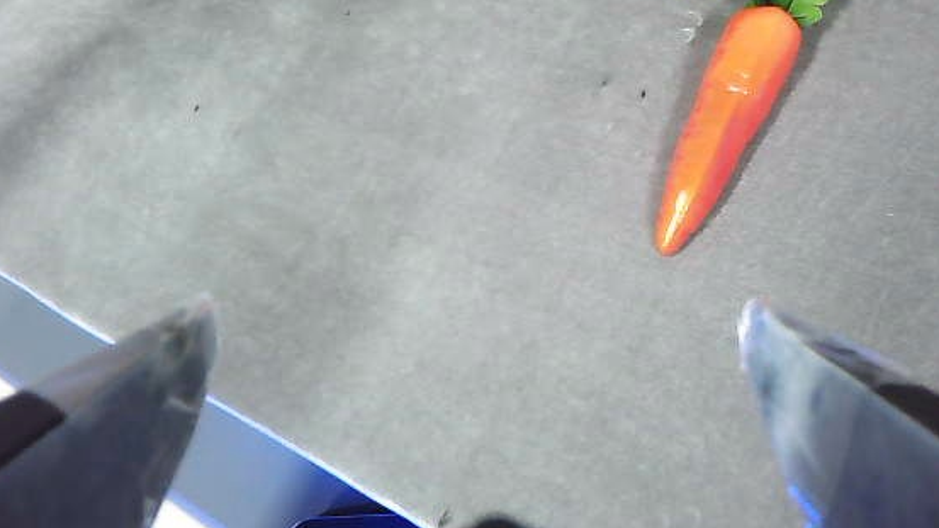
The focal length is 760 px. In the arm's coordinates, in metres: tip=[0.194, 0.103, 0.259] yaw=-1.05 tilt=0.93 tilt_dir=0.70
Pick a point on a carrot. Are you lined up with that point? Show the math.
Carrot: at (756, 50)
Where the gripper would land if lowered straight down: (606, 511)
Gap right in the picture: about 0.095 m
Gap up in the picture: about 0.208 m
Picture right, in the arm's axes = (cos(yaw), sin(yaw)) = (cos(-1.05), sin(-1.05)) = (0.498, -0.867)
Picture up, in the arm's axes = (-sin(yaw), cos(yaw)) = (0.867, 0.498)
Move = gap right * picture right + gap up * picture up = 0.095 * (0.498, -0.867) + 0.208 * (0.867, 0.498) = (0.228, 0.021) m
New position = tip + move = (0.194, 0.103) + (0.228, 0.021) = (0.422, 0.124) m
Distance to move = sqrt(0.228^2 + 0.021^2) = 0.229 m
Lined up (within 0.02 m)? 0.229 >= 0.02, so no
